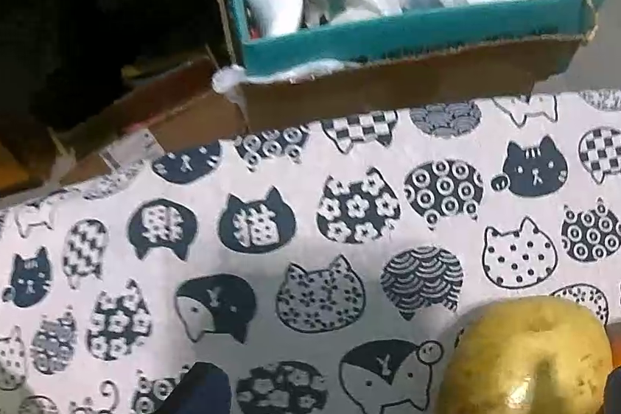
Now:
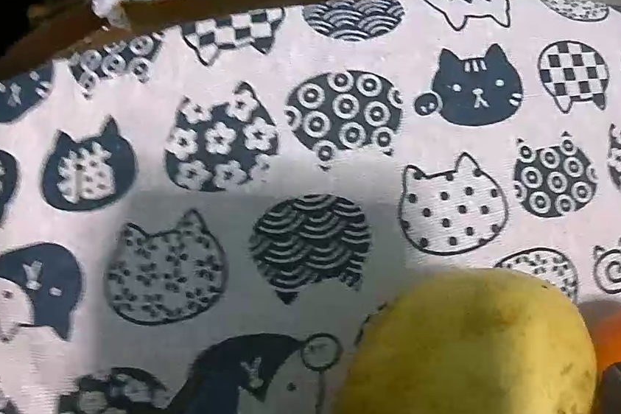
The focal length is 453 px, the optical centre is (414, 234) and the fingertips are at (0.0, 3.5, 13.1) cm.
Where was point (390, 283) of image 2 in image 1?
[477, 307]
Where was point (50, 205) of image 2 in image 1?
[227, 247]
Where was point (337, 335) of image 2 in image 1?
[441, 341]
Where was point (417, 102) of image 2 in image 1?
[493, 182]
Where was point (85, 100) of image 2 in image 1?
[250, 173]
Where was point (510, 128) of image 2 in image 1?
[558, 198]
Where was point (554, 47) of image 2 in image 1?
[590, 134]
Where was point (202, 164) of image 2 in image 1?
[345, 224]
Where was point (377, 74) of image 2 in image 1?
[465, 162]
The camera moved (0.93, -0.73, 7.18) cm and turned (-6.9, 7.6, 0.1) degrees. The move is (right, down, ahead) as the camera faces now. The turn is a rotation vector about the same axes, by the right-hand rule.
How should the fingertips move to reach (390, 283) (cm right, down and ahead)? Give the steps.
Match in image 1: (477, 307)
Lens distortion: small
Without the rotation = (477, 307) rotated by (6.9, -7.6, -0.1) degrees = (416, 251)
Parallax in y = 251 - 283 = -32 px
Pixels from centre = 251 - 234 = 17 px
Depth = (focal length × move down - pixels from centre × move ahead) / parallax = (453 × (-0.73) - 17 × 7.18) / (-32) = (-330.69 - 122.06) / (-32) = -452.75 / (-32) = 14.1 cm
Right of the camera = (x - centre x) × depth / focal length = (390 - 414) × 14.1 / 453 = -0.7 cm
Down from the camera = (y - centre y) × depth / focal length = (283 - 234) × 14.1 / 453 = 1.5 cm
Offset = (right, down, depth) - fingertips = (-0.7, 1.5, 14.1) - (0.0, 3.5, 13.1) = (-0.7, -2.0, 1.0) cm
Between the fingers? no
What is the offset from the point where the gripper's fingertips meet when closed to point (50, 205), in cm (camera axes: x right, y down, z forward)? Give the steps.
Match in image 1: (227, 247)
Lens distortion: too large to triangulate
Depth ≈ 11.8 cm
Right of the camera ≈ -12.5 cm
Down from the camera ≈ -1.0 cm
Offset = (right, down, depth) - fingertips = (-12.5, -1.0, 11.8) - (0.0, 3.5, 13.1) = (-12.5, -4.5, -1.3) cm
Between the fingers? no
